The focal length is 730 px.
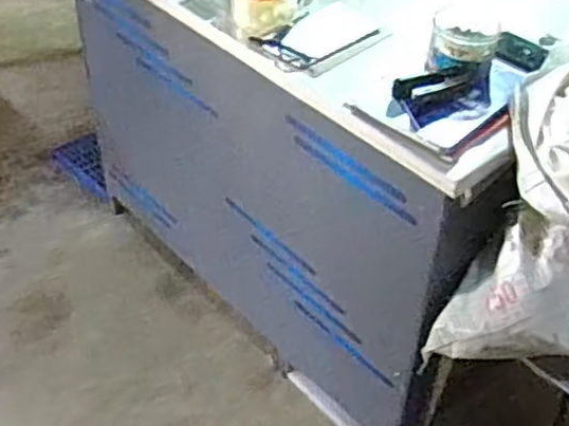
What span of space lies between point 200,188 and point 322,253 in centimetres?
38.9

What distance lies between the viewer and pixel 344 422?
1.682 metres

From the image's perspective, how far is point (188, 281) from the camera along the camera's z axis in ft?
6.738

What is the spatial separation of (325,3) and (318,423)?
3.029 ft

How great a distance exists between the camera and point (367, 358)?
1495mm

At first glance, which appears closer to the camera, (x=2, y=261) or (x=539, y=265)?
(x=539, y=265)

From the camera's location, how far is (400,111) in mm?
1104

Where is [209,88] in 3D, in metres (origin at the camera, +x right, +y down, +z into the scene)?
(-0.149, -0.251, 1.475)

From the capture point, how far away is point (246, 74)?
1336mm

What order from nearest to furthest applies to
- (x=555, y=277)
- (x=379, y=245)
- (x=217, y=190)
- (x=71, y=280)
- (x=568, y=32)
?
(x=555, y=277) → (x=379, y=245) → (x=568, y=32) → (x=217, y=190) → (x=71, y=280)

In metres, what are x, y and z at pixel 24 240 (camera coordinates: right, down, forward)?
(-0.750, 0.075, 2.221)

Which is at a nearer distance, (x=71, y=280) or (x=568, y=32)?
(x=568, y=32)

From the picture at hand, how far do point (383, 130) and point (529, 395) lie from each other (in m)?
0.681

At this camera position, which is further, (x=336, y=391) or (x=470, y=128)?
(x=336, y=391)

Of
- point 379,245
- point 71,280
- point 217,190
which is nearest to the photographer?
point 379,245

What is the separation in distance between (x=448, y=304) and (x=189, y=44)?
704 millimetres

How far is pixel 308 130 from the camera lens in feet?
4.203

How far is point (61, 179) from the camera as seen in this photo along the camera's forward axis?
7.988ft

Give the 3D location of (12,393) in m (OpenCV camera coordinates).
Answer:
(-0.608, 0.402, 1.751)

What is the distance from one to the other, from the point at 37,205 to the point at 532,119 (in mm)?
1710

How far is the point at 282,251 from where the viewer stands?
1543 millimetres

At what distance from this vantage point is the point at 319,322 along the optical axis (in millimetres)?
1562

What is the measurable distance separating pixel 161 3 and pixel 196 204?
0.503 meters
